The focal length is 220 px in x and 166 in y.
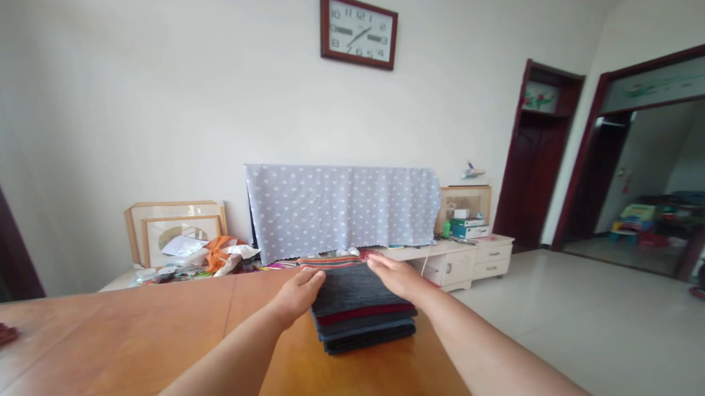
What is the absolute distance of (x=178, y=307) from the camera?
499 mm

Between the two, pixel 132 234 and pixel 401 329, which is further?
pixel 132 234

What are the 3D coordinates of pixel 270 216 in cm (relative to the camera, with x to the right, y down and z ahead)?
(-47.2, 14.3, 124.2)

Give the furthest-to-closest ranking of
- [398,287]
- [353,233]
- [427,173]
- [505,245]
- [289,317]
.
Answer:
1. [505,245]
2. [427,173]
3. [353,233]
4. [398,287]
5. [289,317]

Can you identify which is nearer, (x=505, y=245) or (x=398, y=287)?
(x=398, y=287)

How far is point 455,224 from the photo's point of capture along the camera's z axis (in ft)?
6.763

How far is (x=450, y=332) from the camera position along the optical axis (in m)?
0.280

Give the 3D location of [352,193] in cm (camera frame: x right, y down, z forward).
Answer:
(-0.4, -4.0, 144.1)

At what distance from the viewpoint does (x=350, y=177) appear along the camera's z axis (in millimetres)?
1418

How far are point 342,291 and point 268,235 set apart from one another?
3.160 feet

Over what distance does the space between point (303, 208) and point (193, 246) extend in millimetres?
699

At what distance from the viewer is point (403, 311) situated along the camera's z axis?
40.9 cm

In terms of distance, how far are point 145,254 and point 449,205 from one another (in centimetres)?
240.2

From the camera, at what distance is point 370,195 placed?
150.7 cm

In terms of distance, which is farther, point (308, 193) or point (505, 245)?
point (505, 245)

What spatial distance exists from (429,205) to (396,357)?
58.51 inches

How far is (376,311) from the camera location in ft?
1.259

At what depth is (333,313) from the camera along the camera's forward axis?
0.358 meters

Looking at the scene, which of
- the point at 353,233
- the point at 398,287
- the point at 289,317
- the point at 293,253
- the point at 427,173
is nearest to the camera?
the point at 289,317

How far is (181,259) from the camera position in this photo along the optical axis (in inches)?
43.77

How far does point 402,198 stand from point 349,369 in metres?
1.385

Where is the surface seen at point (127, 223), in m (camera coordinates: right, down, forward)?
(-1.352, 0.196, 1.233)

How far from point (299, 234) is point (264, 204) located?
1.044 feet
